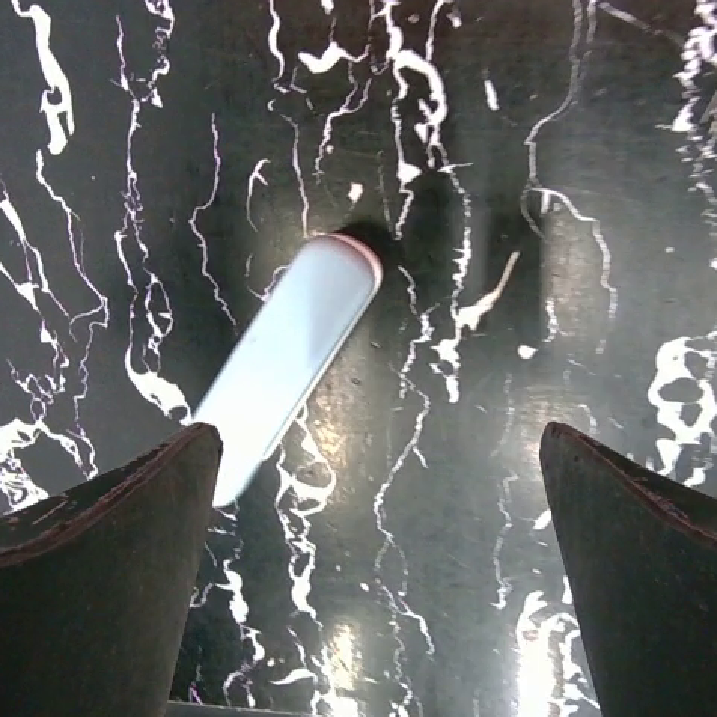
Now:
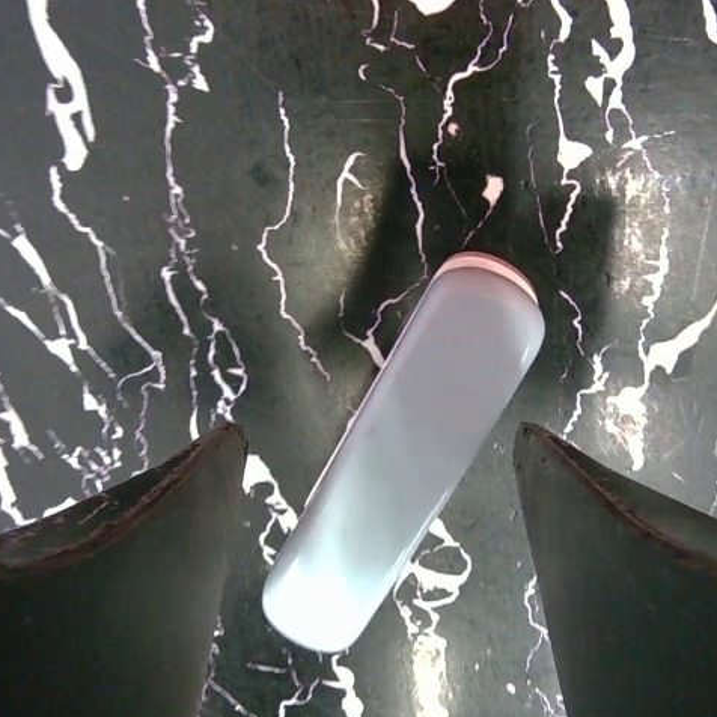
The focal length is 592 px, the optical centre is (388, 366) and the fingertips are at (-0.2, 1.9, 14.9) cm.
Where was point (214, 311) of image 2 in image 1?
[152, 267]
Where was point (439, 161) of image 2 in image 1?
[319, 170]
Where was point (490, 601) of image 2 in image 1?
[349, 511]
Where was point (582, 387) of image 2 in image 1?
[414, 338]
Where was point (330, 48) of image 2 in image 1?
[249, 88]
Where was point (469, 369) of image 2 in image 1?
[320, 302]
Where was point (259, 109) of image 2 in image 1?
[198, 123]
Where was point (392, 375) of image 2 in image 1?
[268, 305]
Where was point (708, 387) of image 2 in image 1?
[499, 341]
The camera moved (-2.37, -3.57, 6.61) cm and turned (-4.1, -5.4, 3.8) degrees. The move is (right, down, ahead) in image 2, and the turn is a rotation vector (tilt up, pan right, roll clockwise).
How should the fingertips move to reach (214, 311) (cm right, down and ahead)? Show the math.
Same point in image 1: (152, 267)
Lens distortion: small
Without the rotation = (152, 267) rotated by (4.1, 5.4, -3.8) degrees = (205, 241)
Parallax in y = 241 − 311 = -70 px
Pixels from centre = 241 − 366 = -125 px
Depth = (focal length × move down − pixels from centre × move ahead) ÷ parallax = (592 × (-3.57) − (-125) × 6.61) ÷ (-70) = (-2113.44 − (-826.25)) ÷ (-70) = -1287.19 ÷ (-70) = 18.4 cm
Right of the camera = (x − centre x) × depth ÷ focal length = (214 − 388) × 18.4 ÷ 592 = -5.4 cm
Down from the camera = (y − centre y) × depth ÷ focal length = (311 − 366) × 18.4 ÷ 592 = -1.7 cm
From the fingertips = (right, down, depth) − fingertips = (-5.4, -1.7, 18.4) − (-0.2, 1.9, 14.9) = (-5.2, -3.6, 3.5) cm
Is that point where the fingertips would close? no
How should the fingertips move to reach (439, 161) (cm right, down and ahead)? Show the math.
Same point in image 1: (319, 170)
Lens distortion: small
Without the rotation = (319, 170) rotated by (4.1, 5.4, -3.8) degrees = (360, 127)
Parallax in x = 360 − 439 = -79 px
Pixels from centre = 360 − 388 = -28 px
Depth = (focal length × move right − pixels from centre × move ahead) ÷ parallax = (592 × (-2.37) − (-28) × 6.61) ÷ (-79) = (-1403.04 − (-185.08)) ÷ (-79) = -1217.96 ÷ (-79) = 15.4 cm
Right of the camera = (x − centre x) × depth ÷ focal length = (439 − 388) × 15.4 ÷ 592 = 1.3 cm
Down from the camera = (y − centre y) × depth ÷ focal length = (161 − 366) × 15.4 ÷ 592 = -5.3 cm
From the fingertips = (right, down, depth) − fingertips = (1.3, -5.3, 15.4) − (-0.2, 1.9, 14.9) = (1.5, -7.2, 0.5) cm
Is that point where the fingertips would close? no
